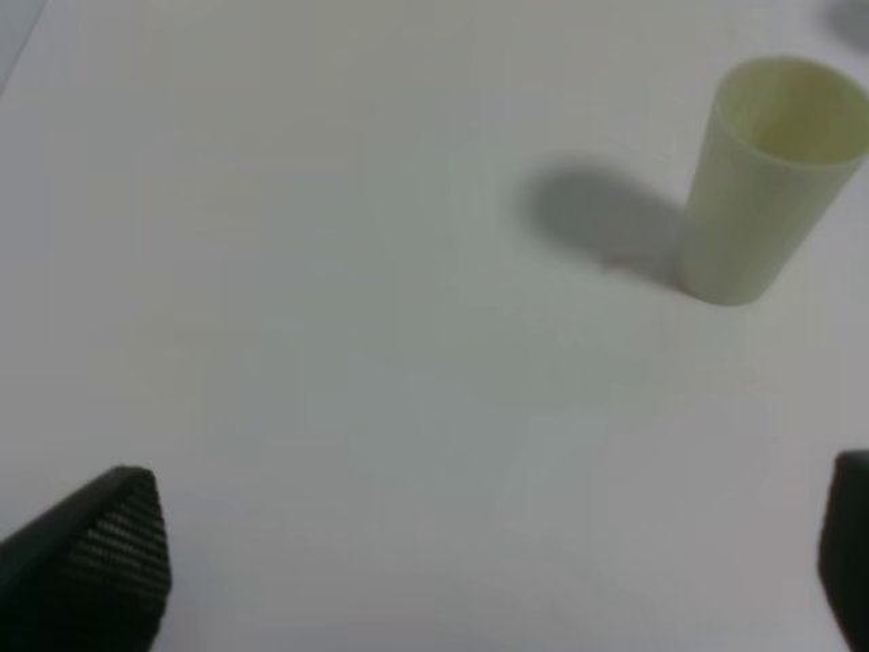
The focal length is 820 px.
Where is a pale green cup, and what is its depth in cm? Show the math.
Location: (785, 141)
Endpoints: (745, 302), (807, 61)
Apparent size = sqrt((807 - 745)**2 + (302 - 61)**2) = 249 px
Actual size ~ 11.4 cm
Depth = focal length * actual size / apparent size = 820 * 11.4 / 249 = 37.5 cm
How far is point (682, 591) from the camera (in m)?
0.317
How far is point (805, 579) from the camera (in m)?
0.321
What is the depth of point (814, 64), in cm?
34.7
